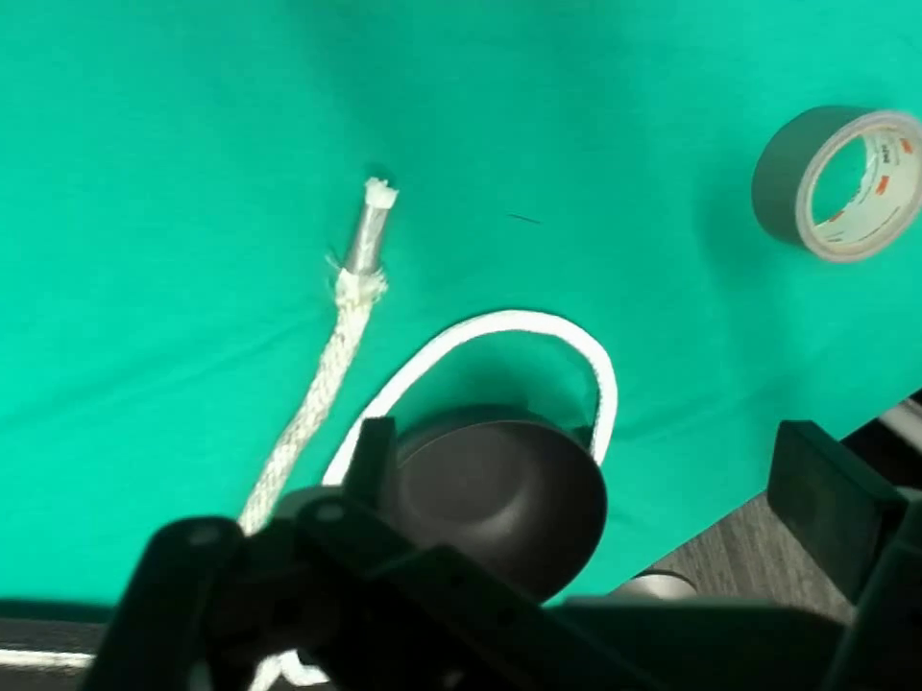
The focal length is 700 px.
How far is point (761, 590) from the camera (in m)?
1.753
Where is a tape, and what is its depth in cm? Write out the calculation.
Pixel: (867, 224)
Opposite edges: (770, 143), (919, 211)
Size in the image = sqrt((919 - 770)^2 + (211 - 143)^2) = 164 px
Actual size ≈ 10.8 cm
Depth = focal length * actual size / size in the image = 700 * 10.8 / 164 = 46.1 cm
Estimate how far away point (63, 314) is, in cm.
43.1
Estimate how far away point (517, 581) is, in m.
0.554
